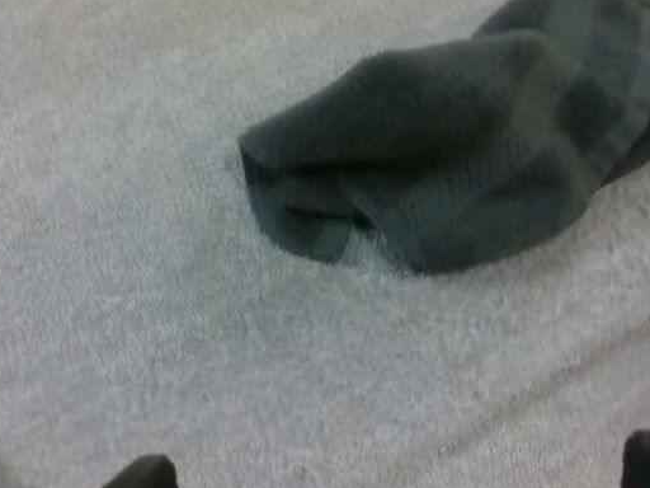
Prompt: Tell me the distance between the camera and the surface at (439, 0). Reply in plain English.
Response: The camera is 480 millimetres from the surface at (439, 0).

Prompt: distance between the surface at (1, 212) and the surface at (187, 178)? Reply in plain English.
Response: About 90 millimetres, straight-line.

Prompt: Depth to the surface at (141, 65), please. Reply in plain English.
Response: Maybe 434 millimetres.

